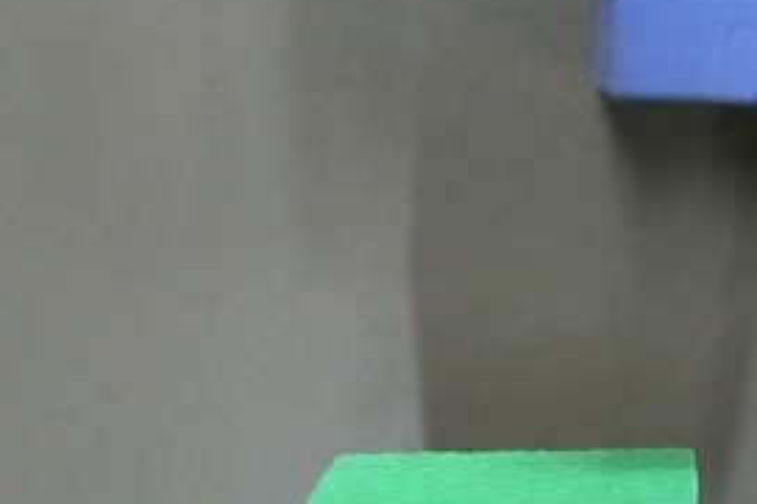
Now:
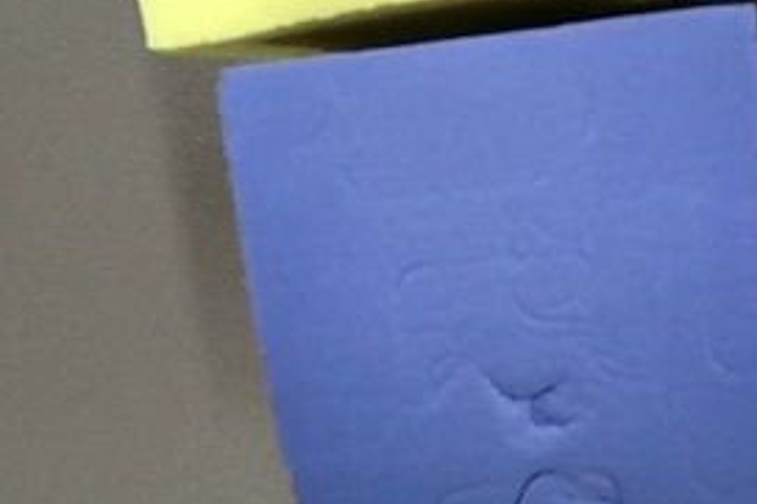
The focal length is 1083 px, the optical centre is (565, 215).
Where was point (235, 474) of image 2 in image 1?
[445, 90]
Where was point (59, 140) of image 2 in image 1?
out of view
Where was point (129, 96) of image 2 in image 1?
out of view
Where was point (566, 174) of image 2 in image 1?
out of view
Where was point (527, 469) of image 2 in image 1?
out of view
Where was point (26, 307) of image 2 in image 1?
out of view
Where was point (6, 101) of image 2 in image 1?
out of view
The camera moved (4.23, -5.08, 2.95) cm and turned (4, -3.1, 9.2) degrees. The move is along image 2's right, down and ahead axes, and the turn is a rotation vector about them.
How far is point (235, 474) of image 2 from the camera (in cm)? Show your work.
Same point in image 1: (445, 90)
Lens distortion: small
Corrected for the turn = (445, 90) rotated by (-4, 3.1, -9.2) degrees = (492, 182)
Shift in y = 182 - 474 = -292 px
Pixels from centre = 182 - 215 = -33 px
Depth = (focal length · move down - pixels from centre · move ahead) / shift = (1083 · (-5.08) - (-33) · 2.95) / (-292) = (-5501.64 - (-97.35)) / (-292) = -5404.29 / (-292) = 18.5 cm
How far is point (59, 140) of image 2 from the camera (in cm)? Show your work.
Same point in image 1: out of view, so can't triangulate
Depth by eye ≈ 18.0 cm
